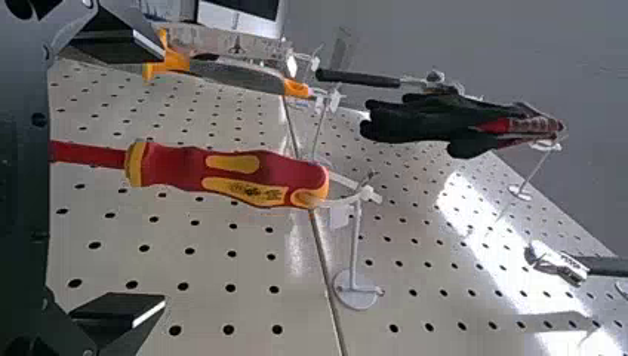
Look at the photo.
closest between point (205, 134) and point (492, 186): point (205, 134)
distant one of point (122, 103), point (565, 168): point (565, 168)
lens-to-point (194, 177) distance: 157 mm
